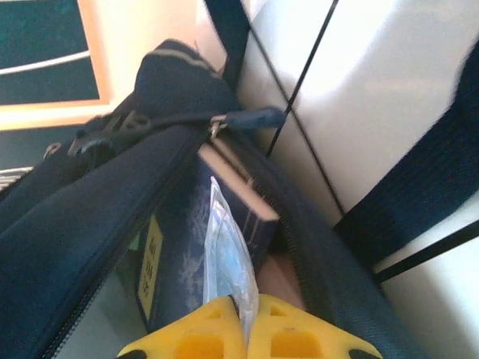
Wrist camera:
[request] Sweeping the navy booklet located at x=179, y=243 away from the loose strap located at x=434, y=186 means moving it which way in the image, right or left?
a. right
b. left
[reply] b
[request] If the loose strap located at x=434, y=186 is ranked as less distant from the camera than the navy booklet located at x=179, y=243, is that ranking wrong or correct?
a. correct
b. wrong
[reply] a
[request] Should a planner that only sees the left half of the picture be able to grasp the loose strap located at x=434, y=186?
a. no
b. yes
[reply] a
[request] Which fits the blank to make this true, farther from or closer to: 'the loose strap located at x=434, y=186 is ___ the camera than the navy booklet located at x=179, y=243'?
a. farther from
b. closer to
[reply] b
